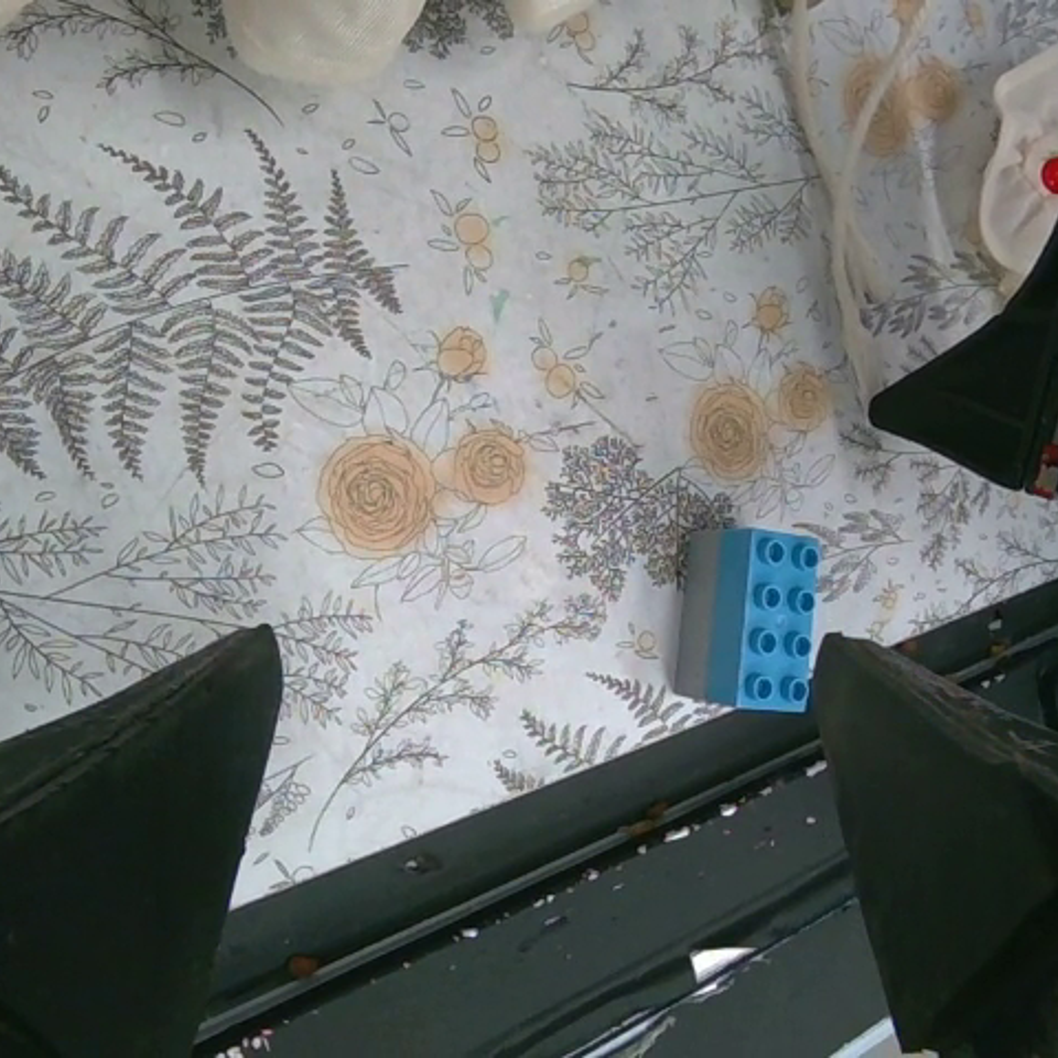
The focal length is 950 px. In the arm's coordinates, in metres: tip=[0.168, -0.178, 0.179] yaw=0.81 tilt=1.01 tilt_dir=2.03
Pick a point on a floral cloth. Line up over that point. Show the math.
Floral cloth: pixel (146, 351)
Spot straight below the gripper: (297, 621)
Error right in the picture: about -0.045 m
Error up in the picture: about 0.080 m
Picture right, in the arm's axes = (cos(yaw), sin(yaw)) = (cos(0.81), sin(0.81)) = (0.689, 0.724)
Picture up, in the arm's axes = (-sin(yaw), cos(yaw)) = (-0.724, 0.689)
Move = error right * picture right + error up * picture up = -0.045 * (0.689, 0.724) + 0.080 * (-0.724, 0.689) = (-0.089, 0.023) m
Target = tip + move = (0.168, -0.178) + (-0.089, 0.023) = (0.079, -0.155) m
Length of the move = sqrt((-0.089)^2 + 0.023^2) = 0.092 m
Lined up before moving (within 0.02 m)? 0.092 >= 0.02, so no
